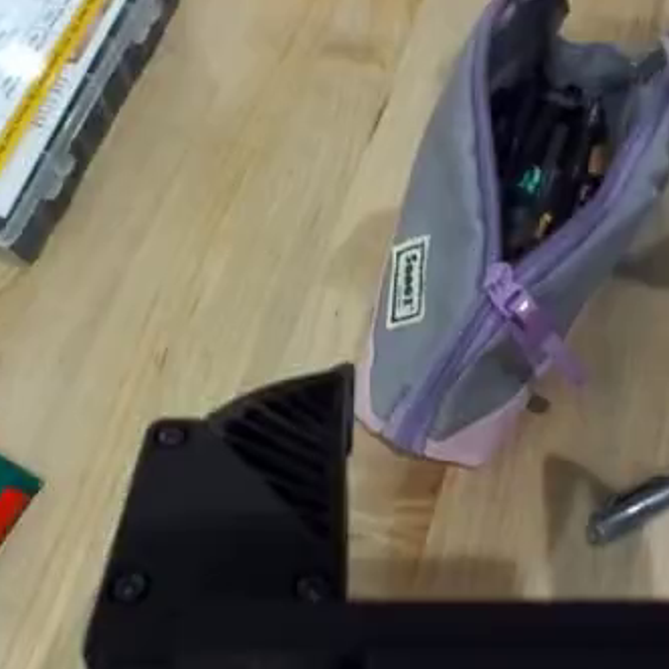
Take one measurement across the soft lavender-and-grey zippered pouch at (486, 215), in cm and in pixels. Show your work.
Real size ~ 9.8 cm
Endpoints: (411, 182), (609, 270)
Apparent size = sqrt((609 - 411)**2 + (270 - 182)**2) = 217 px
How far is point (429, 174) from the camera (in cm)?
32.6
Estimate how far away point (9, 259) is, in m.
0.378
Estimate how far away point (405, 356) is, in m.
0.307
